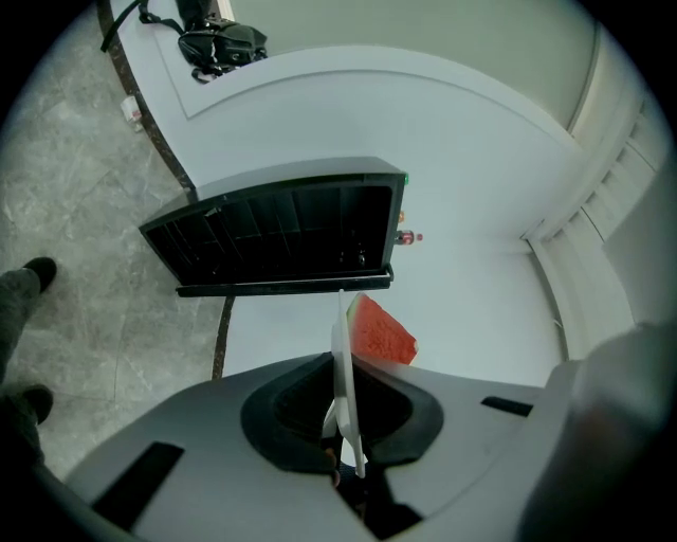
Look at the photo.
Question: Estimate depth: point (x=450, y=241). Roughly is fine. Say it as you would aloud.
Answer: One thousand ten millimetres.

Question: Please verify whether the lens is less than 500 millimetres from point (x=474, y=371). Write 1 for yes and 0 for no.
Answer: 0

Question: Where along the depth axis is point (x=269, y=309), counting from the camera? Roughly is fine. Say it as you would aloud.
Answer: Nine hundred ninety-six millimetres.

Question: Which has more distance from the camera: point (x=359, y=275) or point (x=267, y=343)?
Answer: Point (x=267, y=343).

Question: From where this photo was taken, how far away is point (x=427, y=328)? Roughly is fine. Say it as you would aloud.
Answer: Eight hundred nine millimetres.

